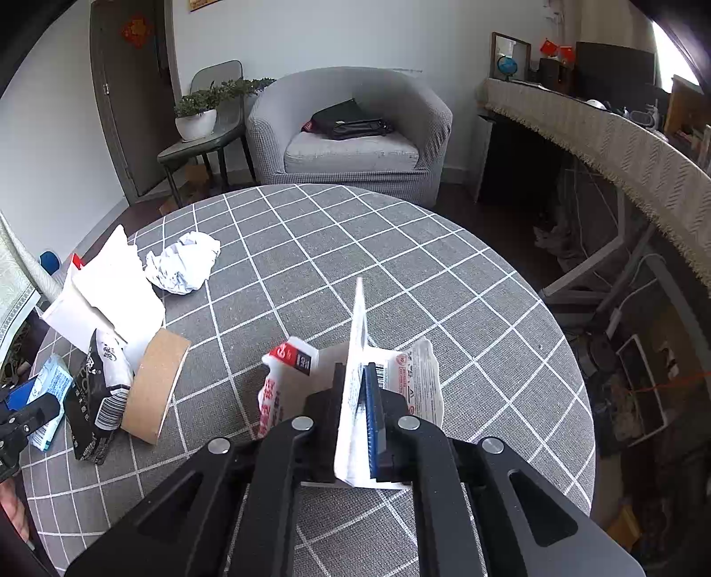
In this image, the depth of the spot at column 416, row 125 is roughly 33.5 inches.
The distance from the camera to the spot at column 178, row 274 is 6.3 inches.
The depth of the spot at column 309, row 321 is 6.5 inches.
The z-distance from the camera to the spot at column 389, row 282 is 7.3 inches.
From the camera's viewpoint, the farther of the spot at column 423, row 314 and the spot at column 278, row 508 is the spot at column 423, row 314.
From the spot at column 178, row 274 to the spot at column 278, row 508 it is 6.6 inches.
